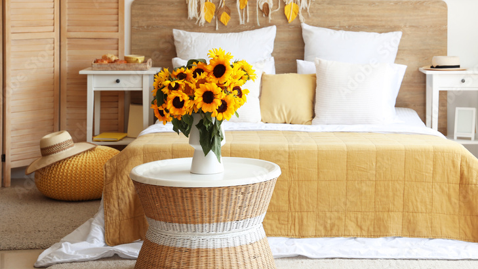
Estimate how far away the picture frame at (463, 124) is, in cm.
407.8
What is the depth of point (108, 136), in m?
3.994
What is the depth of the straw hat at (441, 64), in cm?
400.8
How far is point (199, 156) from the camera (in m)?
2.314
